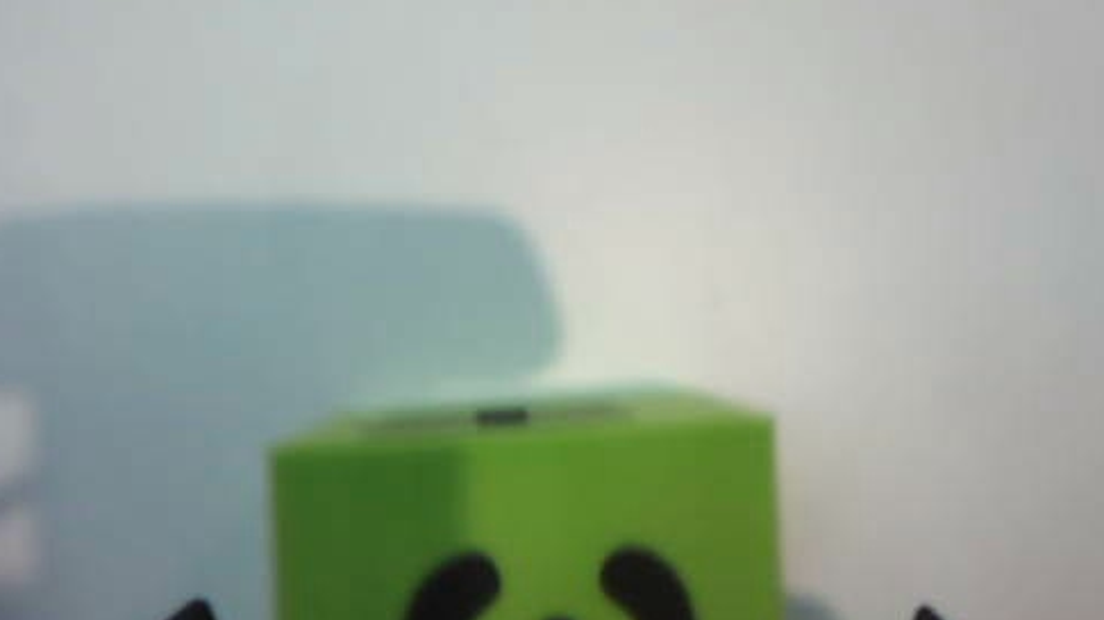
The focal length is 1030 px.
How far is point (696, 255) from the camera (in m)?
0.157
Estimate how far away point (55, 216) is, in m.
0.146
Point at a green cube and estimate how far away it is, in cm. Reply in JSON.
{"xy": [537, 587], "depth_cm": 10.3}
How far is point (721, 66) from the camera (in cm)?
15.9
